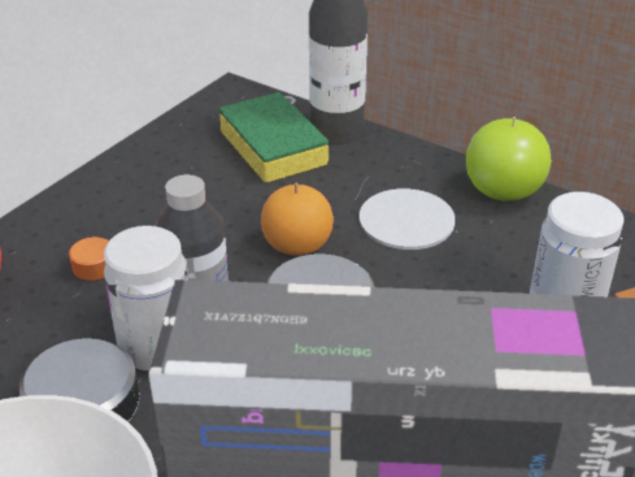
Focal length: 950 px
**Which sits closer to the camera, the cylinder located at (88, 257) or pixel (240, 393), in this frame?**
Of the cylinder located at (88, 257) and pixel (240, 393), nearest the camera position is pixel (240, 393).

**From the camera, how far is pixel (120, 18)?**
The picture puts pixel (120, 18) at a depth of 2802 mm.

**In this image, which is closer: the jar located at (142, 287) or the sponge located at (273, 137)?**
When the jar located at (142, 287) and the sponge located at (273, 137) are compared by distance to the camera, the closer is the jar.

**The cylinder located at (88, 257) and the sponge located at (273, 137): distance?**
The estimated distance from the sponge located at (273, 137) to the cylinder located at (88, 257) is 241 mm.

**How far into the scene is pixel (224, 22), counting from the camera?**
By my estimate, pixel (224, 22) is 2785 mm from the camera.

